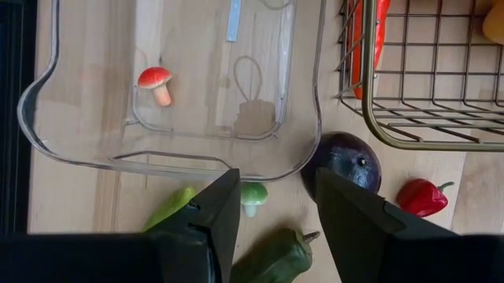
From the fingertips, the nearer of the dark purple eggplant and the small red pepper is the dark purple eggplant.
